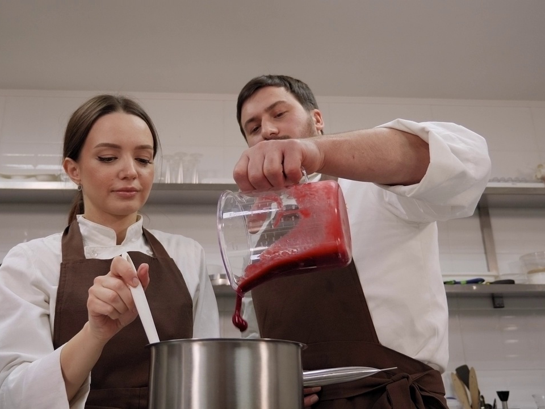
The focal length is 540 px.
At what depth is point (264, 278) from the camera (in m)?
0.85

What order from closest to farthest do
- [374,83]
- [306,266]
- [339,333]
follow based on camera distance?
[306,266] → [339,333] → [374,83]

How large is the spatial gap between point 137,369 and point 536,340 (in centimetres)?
244

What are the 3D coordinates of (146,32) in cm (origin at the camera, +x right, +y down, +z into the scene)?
(-60, -82, 254)

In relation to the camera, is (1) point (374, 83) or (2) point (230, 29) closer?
(2) point (230, 29)

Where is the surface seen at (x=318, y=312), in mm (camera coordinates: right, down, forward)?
(99, 231, 1157)

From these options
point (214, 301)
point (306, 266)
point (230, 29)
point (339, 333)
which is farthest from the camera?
point (230, 29)

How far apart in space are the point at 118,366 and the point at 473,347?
2.21 metres

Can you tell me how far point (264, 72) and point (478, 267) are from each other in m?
1.57

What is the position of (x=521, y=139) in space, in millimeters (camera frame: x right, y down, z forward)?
(1487, -389, 3290)

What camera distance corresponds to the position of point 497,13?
251 centimetres

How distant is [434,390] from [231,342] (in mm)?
596

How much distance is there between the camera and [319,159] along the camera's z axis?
842 millimetres

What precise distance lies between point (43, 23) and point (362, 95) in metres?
1.78

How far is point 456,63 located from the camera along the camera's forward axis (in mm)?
2917

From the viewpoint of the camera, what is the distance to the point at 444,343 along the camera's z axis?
3.73 ft

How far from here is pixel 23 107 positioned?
298 cm

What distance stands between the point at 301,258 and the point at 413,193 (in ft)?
0.77

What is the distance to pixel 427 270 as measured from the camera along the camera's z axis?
117cm

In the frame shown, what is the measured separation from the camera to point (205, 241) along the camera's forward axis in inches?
111

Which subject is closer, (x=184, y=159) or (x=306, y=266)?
(x=306, y=266)

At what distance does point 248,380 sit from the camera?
64 cm

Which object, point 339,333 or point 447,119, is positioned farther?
point 447,119
